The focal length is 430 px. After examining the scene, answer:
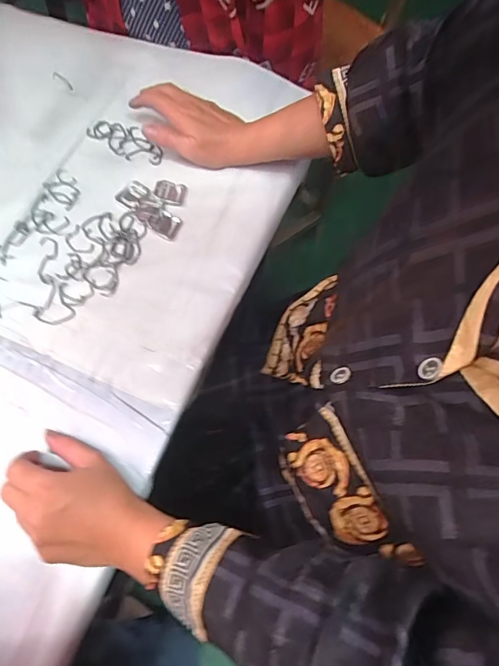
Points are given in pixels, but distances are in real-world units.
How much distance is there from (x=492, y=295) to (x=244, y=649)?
0.237 metres

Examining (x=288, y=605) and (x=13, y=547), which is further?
(x=13, y=547)

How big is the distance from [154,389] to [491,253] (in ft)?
0.911

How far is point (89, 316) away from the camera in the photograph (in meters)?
0.417

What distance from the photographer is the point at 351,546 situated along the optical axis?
1.260 ft

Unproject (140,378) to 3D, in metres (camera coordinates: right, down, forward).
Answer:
(-0.109, 0.045, 0.400)

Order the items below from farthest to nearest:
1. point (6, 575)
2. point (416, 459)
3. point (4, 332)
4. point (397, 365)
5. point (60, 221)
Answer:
1. point (60, 221)
2. point (4, 332)
3. point (6, 575)
4. point (397, 365)
5. point (416, 459)

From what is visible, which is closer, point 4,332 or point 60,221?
point 4,332

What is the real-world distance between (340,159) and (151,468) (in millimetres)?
348

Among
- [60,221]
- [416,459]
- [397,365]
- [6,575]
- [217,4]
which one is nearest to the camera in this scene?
[416,459]

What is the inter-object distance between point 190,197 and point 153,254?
84 millimetres

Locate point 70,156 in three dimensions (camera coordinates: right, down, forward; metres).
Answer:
(-0.221, -0.214, 0.494)

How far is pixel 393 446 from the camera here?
0.259m

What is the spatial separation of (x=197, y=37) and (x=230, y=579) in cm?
61.4

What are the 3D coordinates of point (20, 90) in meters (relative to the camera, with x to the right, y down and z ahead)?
(-0.294, -0.308, 0.507)

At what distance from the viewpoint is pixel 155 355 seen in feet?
1.349

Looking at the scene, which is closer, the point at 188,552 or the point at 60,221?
the point at 188,552

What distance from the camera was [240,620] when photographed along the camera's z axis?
25.9cm

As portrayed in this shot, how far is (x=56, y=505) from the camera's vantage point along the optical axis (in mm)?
295

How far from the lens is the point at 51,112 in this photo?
1.694ft

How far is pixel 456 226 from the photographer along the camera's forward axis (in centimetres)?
25.2

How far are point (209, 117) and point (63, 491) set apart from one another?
413 mm

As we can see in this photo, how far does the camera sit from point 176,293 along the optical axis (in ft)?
1.446
